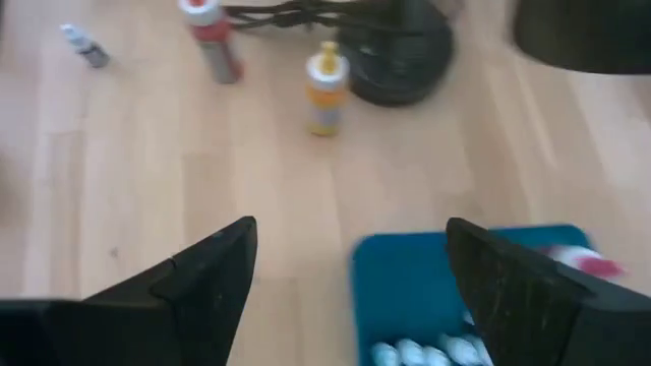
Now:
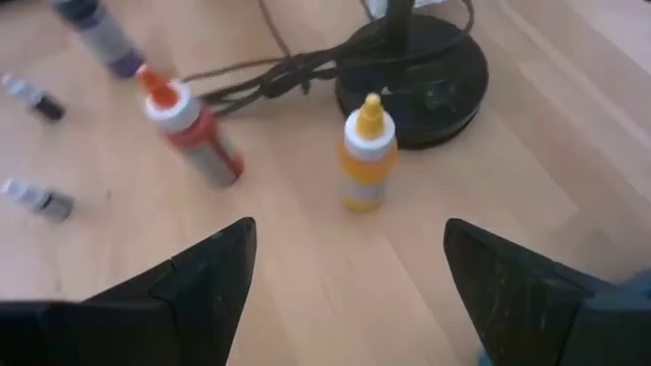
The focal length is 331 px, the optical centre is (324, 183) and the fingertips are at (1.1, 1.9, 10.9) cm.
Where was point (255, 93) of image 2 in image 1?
[269, 19]
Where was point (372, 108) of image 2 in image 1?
[329, 53]
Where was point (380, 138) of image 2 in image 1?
[333, 76]
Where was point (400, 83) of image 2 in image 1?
[381, 48]
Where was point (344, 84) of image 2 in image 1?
[340, 36]
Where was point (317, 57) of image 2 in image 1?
[326, 5]
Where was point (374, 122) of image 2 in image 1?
[330, 62]
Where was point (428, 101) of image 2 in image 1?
[393, 68]
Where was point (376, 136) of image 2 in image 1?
[331, 73]
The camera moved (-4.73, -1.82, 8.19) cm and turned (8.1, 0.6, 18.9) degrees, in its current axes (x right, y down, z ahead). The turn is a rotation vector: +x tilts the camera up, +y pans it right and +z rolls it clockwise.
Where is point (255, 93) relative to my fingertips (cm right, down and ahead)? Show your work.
Match in image 1: (269, 19)
Lens distortion: small, but the point shifts too little to triangulate reliably
Depth ≈ 27.9 cm
Right of the camera = (x − centre x) × depth ÷ focal length = (255 − 324) × 27.9 ÷ 331 = -5.8 cm
Down from the camera = (y − centre y) × depth ÷ focal length = (93 − 183) × 27.9 ÷ 331 = -7.6 cm
From the fingertips = (right, down, depth) − fingertips = (-5.8, -7.6, 27.9) − (1.1, 1.9, 10.9) = (-6.9, -9.5, 17.0) cm
If I closed now, would that point be between the fingertips? no
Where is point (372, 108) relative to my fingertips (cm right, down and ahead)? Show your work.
Match in image 1: (329, 53)
Lens distortion: small
With the camera's turn undone = (329, 53) rotated by (-8.1, -0.6, -18.9) degrees = (292, 109)
Disparity in x = 292 − 372 = -80 px
Pixels from centre = 292 − 324 = -32 px
Depth = (focal length × move right − pixels from centre × move ahead) ÷ disparity = (331 × (-4.73) − (-32) × 8.19) ÷ (-80) = (-1565.63 − (-262.08)) ÷ (-80) = -1303.55 ÷ (-80) = 16.3 cm
Right of the camera = (x − centre x) × depth ÷ focal length = (372 − 324) × 16.3 ÷ 331 = 2.4 cm
Down from the camera = (y − centre y) × depth ÷ focal length = (108 − 183) × 16.3 ÷ 331 = -3.7 cm
From the fingertips = (right, down, depth) − fingertips = (2.4, -3.7, 16.3) − (1.1, 1.9, 10.9) = (1.3, -5.6, 5.4) cm
If I closed now, would that point be between the fingertips? no
